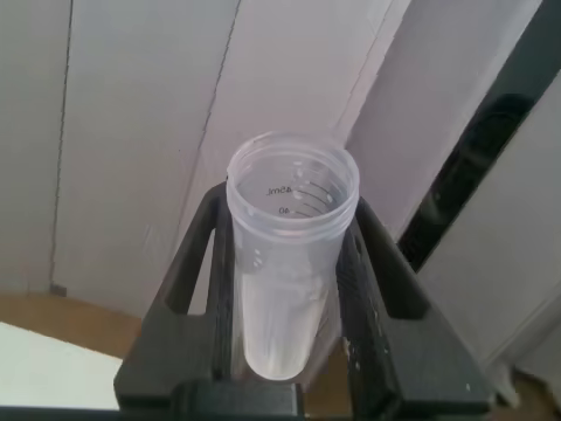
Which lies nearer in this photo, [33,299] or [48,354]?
[48,354]

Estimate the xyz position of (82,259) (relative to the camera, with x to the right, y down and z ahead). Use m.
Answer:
(-0.676, 0.166, 1.240)

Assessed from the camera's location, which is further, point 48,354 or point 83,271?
point 83,271

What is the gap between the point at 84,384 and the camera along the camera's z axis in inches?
15.51

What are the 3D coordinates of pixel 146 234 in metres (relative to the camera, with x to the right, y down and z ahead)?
(-0.434, 0.078, 1.200)

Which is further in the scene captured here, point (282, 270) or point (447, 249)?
point (447, 249)

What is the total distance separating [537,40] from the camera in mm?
1183

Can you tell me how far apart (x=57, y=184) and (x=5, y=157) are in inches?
6.07

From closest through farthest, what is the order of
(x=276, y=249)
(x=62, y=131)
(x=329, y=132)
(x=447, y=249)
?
(x=276, y=249)
(x=329, y=132)
(x=62, y=131)
(x=447, y=249)

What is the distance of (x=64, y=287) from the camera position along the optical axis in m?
1.300

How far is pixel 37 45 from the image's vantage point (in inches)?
35.10

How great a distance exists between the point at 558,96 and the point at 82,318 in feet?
5.336

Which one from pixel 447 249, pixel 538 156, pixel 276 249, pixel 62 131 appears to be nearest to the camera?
pixel 276 249

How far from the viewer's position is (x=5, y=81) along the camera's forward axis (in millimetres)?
907

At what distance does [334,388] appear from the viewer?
141.9cm

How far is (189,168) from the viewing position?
1101 millimetres

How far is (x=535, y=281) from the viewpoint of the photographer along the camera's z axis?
4.376ft

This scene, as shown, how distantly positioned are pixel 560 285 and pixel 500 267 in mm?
186

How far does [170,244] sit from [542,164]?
1.169 meters

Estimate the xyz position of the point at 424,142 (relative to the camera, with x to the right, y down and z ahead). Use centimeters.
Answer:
(33.0, -15.7, 90.0)

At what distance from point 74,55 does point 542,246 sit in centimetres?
150.1

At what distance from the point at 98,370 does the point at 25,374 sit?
0.073m

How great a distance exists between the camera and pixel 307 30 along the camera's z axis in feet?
2.577
